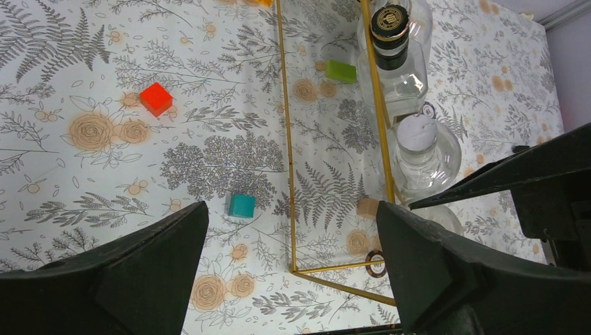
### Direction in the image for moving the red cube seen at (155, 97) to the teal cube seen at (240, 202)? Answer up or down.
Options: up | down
down

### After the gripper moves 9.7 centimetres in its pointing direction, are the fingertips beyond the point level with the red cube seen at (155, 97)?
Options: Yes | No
No

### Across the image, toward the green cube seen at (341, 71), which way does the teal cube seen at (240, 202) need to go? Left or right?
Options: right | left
right

